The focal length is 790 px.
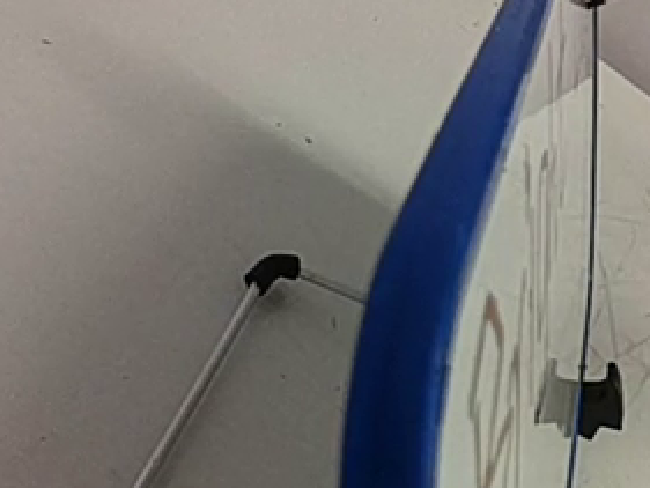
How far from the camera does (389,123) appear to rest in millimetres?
475

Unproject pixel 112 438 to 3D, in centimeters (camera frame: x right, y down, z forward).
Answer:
(-7.5, 6.5, 26.1)

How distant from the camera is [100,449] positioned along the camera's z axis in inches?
10.10

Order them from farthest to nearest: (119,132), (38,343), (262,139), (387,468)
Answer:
(262,139) > (119,132) > (38,343) > (387,468)

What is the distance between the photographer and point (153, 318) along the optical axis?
1.007 ft

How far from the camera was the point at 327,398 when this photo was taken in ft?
1.00

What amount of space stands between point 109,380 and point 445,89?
0.34 meters

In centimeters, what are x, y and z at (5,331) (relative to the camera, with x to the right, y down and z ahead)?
(-11.9, 3.0, 27.7)

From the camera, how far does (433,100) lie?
0.52 meters

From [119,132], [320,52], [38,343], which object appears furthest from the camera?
[320,52]

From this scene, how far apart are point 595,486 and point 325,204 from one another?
0.19 meters

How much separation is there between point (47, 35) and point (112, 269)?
0.18m

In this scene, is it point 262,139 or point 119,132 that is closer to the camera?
point 119,132

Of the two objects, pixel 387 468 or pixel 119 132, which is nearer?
pixel 387 468

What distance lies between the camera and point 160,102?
0.41 m

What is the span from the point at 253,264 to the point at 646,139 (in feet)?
1.35

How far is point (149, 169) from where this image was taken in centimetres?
37.0

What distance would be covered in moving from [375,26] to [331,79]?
4.04 inches

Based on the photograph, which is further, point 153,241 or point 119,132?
point 119,132

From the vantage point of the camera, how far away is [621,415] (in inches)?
12.97

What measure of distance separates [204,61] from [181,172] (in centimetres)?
10.6

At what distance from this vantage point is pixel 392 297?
0.06 m

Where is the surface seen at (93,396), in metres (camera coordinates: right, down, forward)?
(-0.084, 0.052, 0.271)
